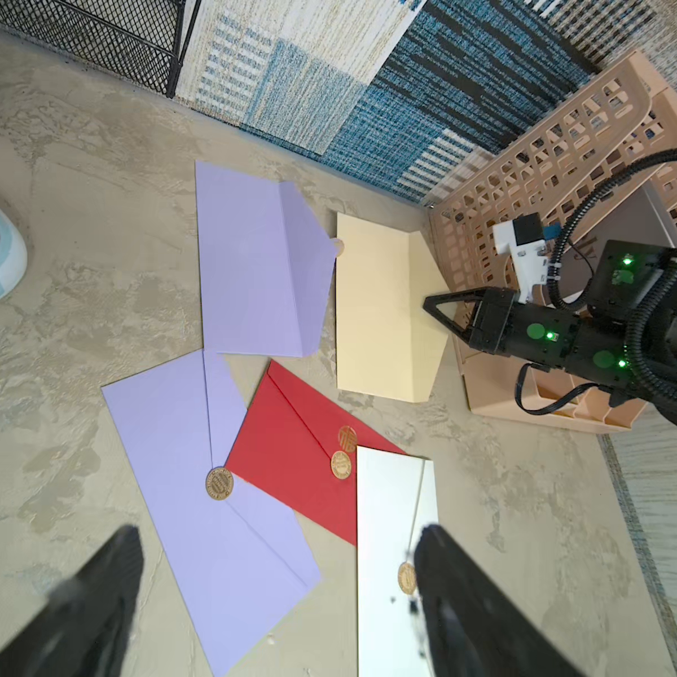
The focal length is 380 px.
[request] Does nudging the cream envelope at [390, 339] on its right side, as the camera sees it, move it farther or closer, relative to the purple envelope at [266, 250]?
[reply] closer
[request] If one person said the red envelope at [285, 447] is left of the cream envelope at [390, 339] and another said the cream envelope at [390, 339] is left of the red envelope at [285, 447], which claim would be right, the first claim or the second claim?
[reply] the first claim
